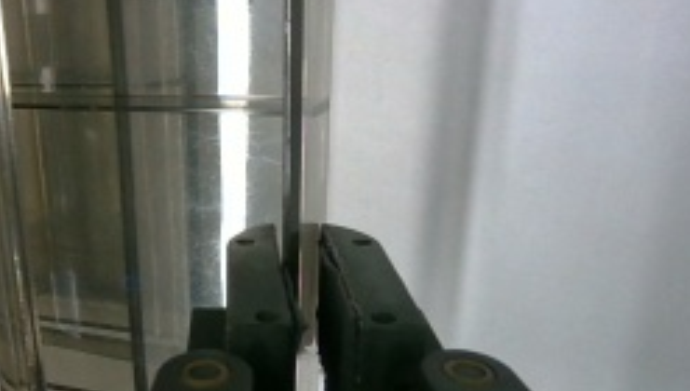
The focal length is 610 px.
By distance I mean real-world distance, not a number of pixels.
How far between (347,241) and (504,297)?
0.091 m

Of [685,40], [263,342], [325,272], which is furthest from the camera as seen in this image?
[685,40]

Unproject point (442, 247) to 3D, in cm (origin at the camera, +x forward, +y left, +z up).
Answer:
(18.6, -2.8, -1.6)

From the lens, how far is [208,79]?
0.174 meters

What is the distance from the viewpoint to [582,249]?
0.180 meters

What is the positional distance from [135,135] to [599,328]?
0.483 ft

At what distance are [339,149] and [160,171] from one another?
0.180 feet

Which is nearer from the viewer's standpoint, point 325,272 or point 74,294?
point 325,272

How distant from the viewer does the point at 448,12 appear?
171 millimetres

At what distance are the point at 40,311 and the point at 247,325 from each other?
148 millimetres

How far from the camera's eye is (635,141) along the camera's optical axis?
0.172m

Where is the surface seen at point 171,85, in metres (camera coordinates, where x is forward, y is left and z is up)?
(0.176, 0.051, 0.033)

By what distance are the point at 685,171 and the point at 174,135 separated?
138 mm

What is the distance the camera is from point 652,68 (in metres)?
0.167

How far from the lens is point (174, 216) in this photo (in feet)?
0.604

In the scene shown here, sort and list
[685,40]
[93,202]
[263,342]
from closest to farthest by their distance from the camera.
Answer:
[263,342] < [685,40] < [93,202]

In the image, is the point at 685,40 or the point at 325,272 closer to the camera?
the point at 325,272

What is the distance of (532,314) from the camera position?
186 mm

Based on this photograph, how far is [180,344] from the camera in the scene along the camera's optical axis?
0.193 metres

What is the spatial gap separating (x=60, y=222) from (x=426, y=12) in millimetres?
129

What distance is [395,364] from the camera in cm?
7.7

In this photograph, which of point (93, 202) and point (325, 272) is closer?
point (325, 272)

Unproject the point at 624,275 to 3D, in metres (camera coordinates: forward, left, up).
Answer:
(0.180, -0.076, -0.022)
